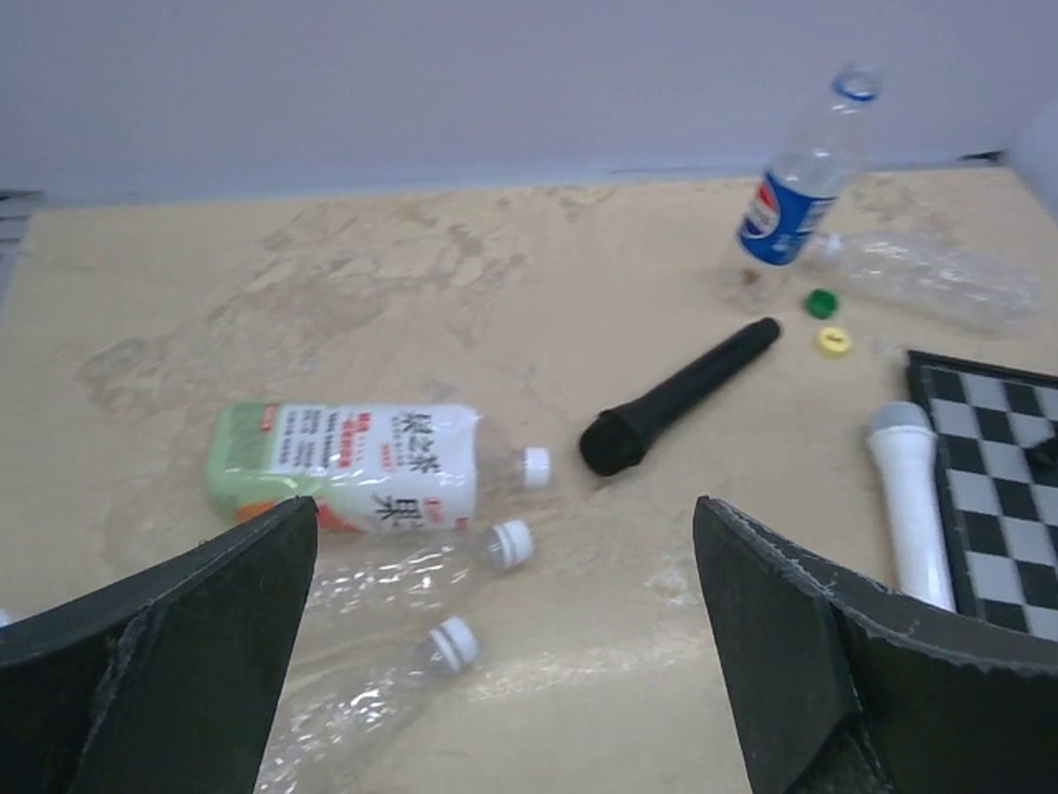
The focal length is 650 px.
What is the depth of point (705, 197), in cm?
71.0
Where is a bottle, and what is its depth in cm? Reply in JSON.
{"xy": [820, 156], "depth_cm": 48.4}
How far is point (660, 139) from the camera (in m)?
0.711
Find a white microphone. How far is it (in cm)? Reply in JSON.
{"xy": [901, 439], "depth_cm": 51.4}
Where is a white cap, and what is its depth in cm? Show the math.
Position in the image: (453, 637)
Endpoints: (443, 622), (469, 664)
Size in the image = √((469 - 443)² + (664 - 622)²) = 49 px
Physical size ≈ 3.0 cm
Distance = focal length × physical size / size in the image = 650 × 3.0 / 49 = 39.8 cm
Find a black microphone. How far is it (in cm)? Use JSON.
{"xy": [619, 439], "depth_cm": 48.4}
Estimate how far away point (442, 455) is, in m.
0.425
